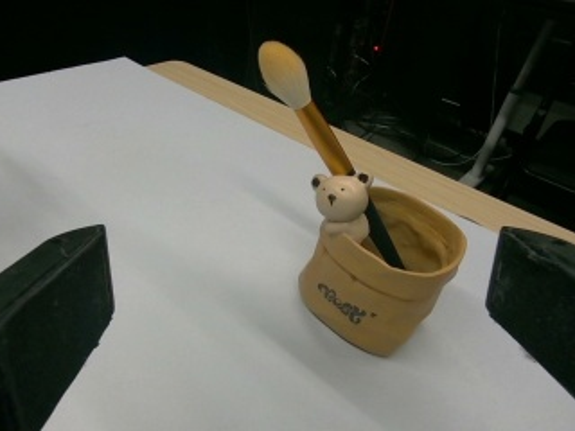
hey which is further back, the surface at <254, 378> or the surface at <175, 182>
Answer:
surface at <175, 182>
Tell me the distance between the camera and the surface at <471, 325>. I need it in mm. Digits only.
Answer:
270
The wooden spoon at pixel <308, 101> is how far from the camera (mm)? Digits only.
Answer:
206
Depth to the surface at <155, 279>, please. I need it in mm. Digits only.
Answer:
270
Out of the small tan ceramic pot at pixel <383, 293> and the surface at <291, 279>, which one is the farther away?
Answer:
surface at <291, 279>
